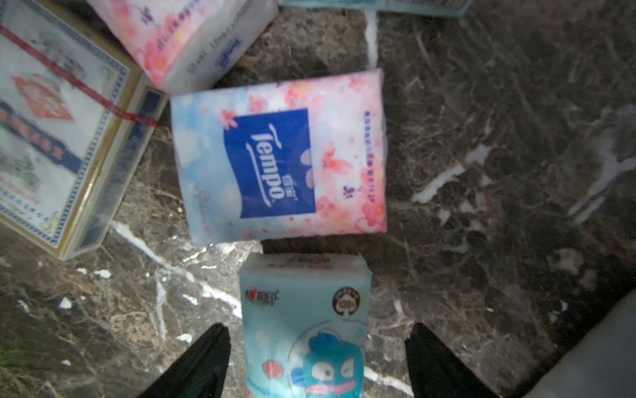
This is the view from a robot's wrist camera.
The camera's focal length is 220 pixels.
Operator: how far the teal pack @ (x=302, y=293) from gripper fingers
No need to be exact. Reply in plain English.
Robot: The gap from the gripper tips to the teal pack @ (x=302, y=293) is around 1 in.
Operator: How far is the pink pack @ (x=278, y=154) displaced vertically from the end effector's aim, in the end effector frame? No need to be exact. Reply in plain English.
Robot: To bring the jaws onto the pink pack @ (x=278, y=154) vertically in the wrist view, the gripper should travel 3 in up.
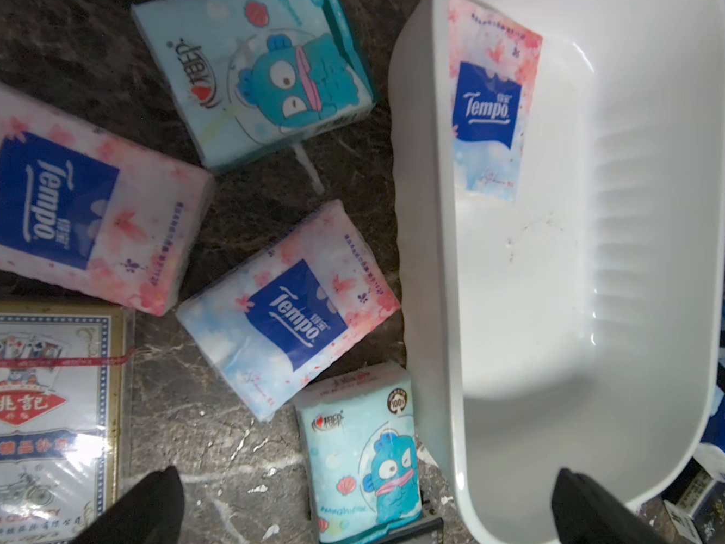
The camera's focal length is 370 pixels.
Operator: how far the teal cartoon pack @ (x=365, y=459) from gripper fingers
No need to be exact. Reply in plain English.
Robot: The gap from the gripper tips to the teal cartoon pack @ (x=365, y=459) is around 3 in.
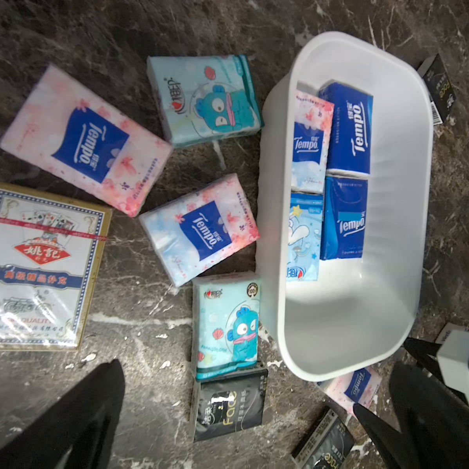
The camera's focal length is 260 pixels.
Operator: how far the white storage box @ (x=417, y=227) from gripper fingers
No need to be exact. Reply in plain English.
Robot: The gap from the gripper tips to the white storage box @ (x=417, y=227) is around 9 in.
